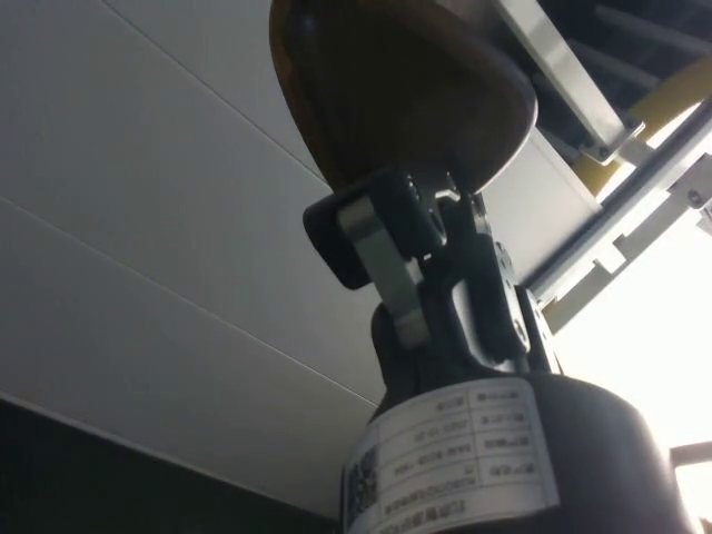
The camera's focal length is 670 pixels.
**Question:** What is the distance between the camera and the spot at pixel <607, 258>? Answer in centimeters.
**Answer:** 186.7

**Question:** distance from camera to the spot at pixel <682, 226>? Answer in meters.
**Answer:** 1.766

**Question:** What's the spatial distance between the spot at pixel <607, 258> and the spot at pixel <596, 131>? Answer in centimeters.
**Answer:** 58.2

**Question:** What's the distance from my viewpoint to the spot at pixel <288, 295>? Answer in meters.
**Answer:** 1.650

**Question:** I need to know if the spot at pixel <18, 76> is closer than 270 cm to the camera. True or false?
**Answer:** True.

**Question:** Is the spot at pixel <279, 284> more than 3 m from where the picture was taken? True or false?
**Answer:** False.

